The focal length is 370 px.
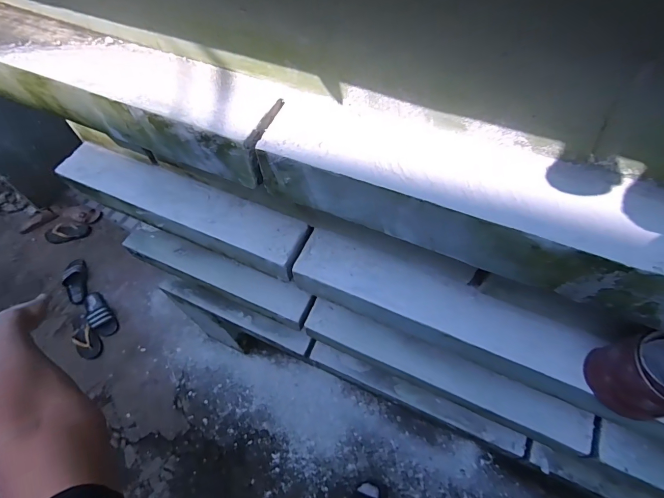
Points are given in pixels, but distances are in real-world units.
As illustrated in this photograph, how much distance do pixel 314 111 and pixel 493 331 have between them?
0.415 meters

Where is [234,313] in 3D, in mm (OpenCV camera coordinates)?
(-306, 204, 1159)

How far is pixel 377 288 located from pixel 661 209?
35.0 centimetres

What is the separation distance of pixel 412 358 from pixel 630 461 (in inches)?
16.29

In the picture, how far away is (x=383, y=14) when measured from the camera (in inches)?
11.79

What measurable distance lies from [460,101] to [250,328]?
3.132 feet

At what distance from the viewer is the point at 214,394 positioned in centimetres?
151.0

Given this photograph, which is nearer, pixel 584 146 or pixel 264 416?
pixel 584 146

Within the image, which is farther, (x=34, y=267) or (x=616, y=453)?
(x=34, y=267)

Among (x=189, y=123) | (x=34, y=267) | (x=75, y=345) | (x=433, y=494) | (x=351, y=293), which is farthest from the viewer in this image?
(x=34, y=267)

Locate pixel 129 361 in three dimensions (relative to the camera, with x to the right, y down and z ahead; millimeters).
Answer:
(-900, 499, 1618)

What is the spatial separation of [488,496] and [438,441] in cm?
22.1

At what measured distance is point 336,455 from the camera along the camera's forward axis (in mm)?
1382

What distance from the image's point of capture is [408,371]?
0.793m

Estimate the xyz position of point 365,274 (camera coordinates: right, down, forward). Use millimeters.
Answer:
(53, 41, 600)

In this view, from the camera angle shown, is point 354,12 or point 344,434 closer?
point 354,12

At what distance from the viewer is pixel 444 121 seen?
0.361 metres

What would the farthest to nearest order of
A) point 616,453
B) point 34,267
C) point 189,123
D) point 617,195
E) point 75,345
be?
point 34,267 → point 75,345 → point 616,453 → point 189,123 → point 617,195

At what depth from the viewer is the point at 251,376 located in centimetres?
153.1

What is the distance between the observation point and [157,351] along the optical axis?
5.422 ft

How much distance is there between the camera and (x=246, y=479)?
4.448 feet

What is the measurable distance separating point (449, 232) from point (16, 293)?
2.163 metres

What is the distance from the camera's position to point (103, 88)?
1.379 ft
